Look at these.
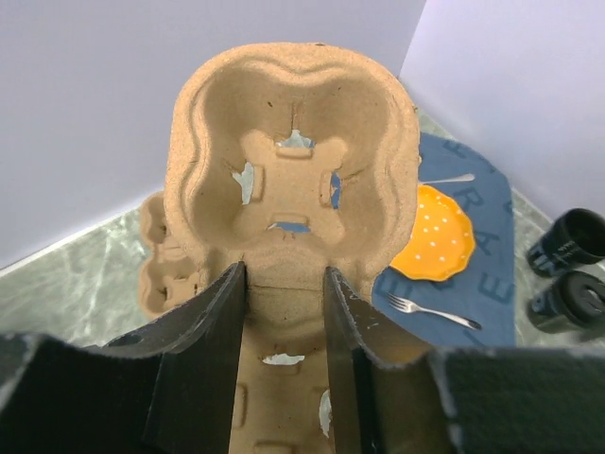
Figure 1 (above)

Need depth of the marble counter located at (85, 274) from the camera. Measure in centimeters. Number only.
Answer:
58.3
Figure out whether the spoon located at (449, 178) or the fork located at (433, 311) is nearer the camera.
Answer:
fork
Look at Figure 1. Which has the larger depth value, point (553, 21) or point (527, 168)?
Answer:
point (527, 168)
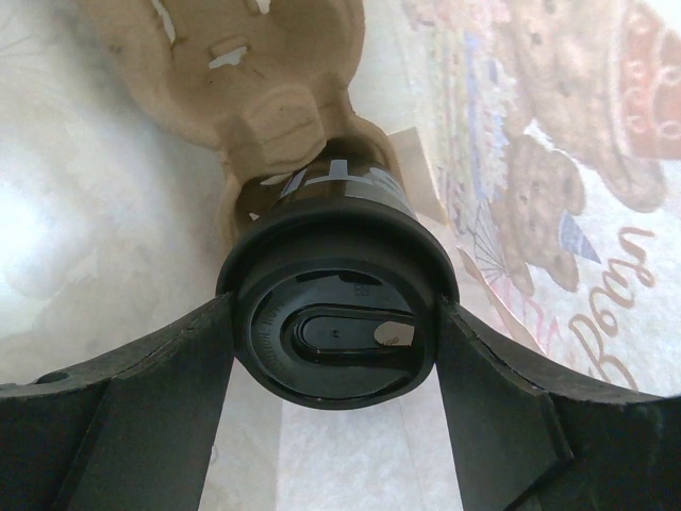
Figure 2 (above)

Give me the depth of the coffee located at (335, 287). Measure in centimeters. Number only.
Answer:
13.2
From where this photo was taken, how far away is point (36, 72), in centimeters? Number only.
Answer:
17.6
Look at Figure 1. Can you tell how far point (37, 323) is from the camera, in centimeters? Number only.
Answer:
54.1
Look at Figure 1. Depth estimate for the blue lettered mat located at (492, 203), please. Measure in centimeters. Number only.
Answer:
72.6
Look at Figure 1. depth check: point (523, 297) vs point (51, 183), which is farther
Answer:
point (523, 297)
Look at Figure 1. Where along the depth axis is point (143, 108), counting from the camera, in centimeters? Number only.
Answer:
51.8
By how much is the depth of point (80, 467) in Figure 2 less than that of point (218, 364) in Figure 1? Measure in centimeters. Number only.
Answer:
2.9
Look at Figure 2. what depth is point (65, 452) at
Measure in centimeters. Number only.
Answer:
6.1
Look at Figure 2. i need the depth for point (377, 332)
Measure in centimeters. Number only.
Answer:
14.3
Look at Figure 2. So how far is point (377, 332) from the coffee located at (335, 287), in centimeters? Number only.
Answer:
2.4
